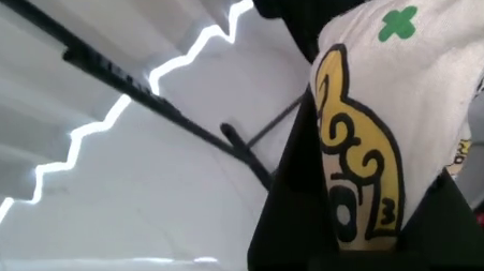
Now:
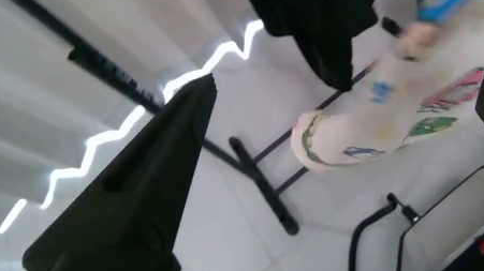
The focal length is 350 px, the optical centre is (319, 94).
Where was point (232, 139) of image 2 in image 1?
[223, 126]
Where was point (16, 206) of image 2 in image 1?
[3, 205]
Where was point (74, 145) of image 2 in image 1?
[58, 138]
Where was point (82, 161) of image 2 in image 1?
[67, 154]
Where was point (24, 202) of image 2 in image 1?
[11, 201]
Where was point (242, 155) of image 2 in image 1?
[234, 141]
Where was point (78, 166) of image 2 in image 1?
[65, 160]
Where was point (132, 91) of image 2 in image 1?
[129, 87]
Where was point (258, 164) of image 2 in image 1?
[251, 149]
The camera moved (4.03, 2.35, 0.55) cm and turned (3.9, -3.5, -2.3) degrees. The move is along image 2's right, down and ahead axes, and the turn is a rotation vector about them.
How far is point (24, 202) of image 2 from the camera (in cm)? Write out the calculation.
Match in image 1: (11, 201)
Lens distortion: too large to triangulate
Depth ~ 130.8 cm
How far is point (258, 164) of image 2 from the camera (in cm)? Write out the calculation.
Match in image 1: (251, 149)
Lens distortion: small
Corrected for the turn = (251, 149) rotated by (-3.9, 3.5, 2.3) degrees = (270, 171)
Disparity in x = 270 - 258 = 12 px
Pixels from centre = 270 - 319 = -49 px
Depth = (focal length * move right - pixels from centre * move ahead) / disparity = (350 * 4.03 - (-49) * 0.55) / 12 = (1410.5 - (-26.95)) / 12 = 1437.45 / 12 = 119.8 cm
